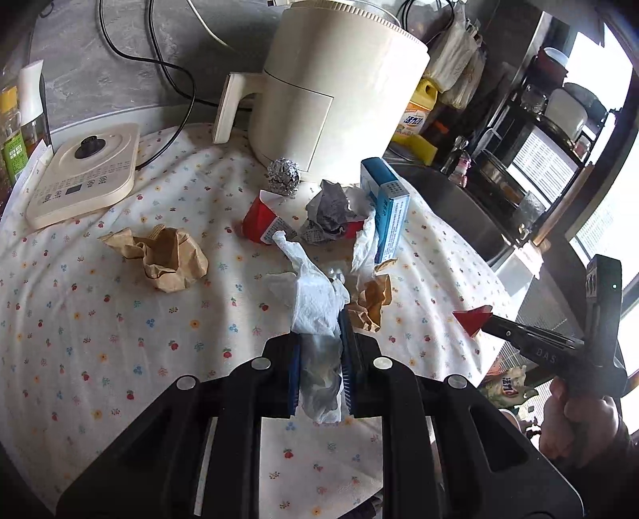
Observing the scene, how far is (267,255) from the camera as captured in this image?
0.242m

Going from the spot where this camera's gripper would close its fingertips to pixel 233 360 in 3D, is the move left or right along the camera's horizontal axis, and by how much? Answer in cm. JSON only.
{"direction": "left", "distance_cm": 6.2}

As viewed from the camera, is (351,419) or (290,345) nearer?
(290,345)

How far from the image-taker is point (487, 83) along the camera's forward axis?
0.490 m

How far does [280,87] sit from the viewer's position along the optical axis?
0.247 meters

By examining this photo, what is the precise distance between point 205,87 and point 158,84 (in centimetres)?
9.3

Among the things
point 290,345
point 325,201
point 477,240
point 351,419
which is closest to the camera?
point 290,345

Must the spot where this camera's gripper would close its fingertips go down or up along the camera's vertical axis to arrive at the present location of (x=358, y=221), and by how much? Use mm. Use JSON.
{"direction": "up", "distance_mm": 69}

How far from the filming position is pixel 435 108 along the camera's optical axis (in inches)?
23.88

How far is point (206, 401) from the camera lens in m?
0.061

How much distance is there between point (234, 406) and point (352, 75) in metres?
0.305

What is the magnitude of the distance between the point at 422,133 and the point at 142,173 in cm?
77.2

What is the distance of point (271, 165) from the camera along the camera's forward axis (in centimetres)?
28.9

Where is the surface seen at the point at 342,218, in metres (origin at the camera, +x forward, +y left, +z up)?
(0.250, -0.024, 0.038)

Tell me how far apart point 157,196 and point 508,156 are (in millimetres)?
1041

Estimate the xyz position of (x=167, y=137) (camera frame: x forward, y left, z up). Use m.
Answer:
(0.306, 0.242, 0.190)

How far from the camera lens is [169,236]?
0.177 meters

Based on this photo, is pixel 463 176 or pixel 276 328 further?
pixel 463 176

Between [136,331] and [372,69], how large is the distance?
354mm

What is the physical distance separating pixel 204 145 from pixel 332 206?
0.797ft

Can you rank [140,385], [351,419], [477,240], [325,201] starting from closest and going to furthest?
[140,385], [351,419], [325,201], [477,240]

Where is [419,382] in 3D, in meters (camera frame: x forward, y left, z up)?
(0.066, -0.032, -0.040)

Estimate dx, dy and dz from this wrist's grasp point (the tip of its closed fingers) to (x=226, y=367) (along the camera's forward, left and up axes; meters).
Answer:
(0.024, 0.066, -0.045)

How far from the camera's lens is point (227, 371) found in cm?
15.3

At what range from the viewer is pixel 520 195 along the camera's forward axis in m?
0.500

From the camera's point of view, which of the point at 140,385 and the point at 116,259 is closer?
the point at 140,385

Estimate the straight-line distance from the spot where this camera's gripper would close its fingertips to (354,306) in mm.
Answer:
80
